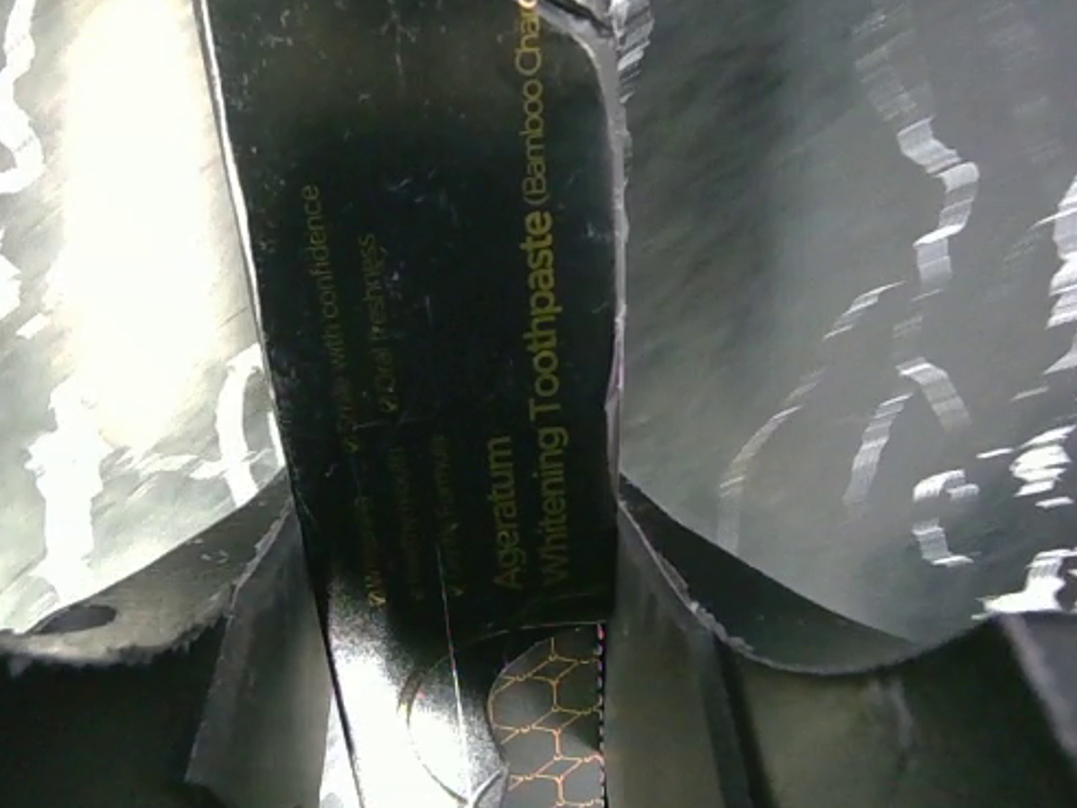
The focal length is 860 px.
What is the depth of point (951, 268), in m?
0.141
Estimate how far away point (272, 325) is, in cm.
9.5
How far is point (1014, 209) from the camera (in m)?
0.136
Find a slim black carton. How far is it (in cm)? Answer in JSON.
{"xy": [410, 53], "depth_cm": 8.5}
